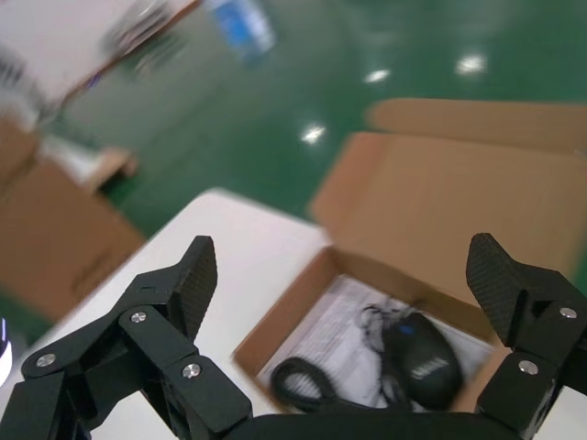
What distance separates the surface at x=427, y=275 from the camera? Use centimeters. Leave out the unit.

38.9

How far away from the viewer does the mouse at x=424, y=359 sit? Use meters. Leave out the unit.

0.359

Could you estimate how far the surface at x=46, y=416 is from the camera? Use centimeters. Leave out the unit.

7.6

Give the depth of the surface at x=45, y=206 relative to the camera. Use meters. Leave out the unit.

1.476

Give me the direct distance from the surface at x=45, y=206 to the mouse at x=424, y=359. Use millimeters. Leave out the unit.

1510

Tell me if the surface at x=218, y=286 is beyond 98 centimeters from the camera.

No.

